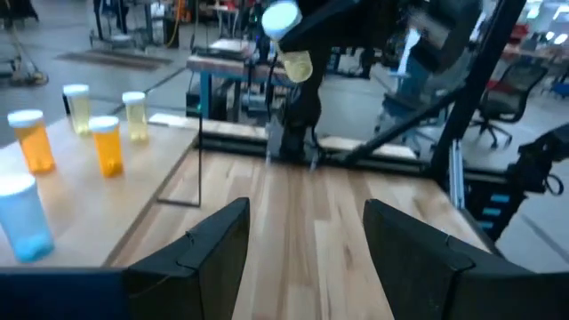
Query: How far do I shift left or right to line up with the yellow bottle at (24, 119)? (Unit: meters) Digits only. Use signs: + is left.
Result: 0.263
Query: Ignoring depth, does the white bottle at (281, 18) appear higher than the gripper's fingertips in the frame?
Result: yes
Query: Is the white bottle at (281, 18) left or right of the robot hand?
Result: left
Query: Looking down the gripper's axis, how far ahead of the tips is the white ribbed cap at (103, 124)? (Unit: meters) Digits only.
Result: 0.182
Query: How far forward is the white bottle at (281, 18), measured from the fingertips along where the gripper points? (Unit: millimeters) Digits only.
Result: 145
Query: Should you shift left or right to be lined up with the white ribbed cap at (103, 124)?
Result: left
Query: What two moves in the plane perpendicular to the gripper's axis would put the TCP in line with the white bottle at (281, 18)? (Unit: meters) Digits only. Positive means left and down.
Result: (0.015, -0.084)
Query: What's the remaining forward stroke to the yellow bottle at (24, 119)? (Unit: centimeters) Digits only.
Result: 17.4
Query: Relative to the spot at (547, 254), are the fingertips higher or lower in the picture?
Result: higher
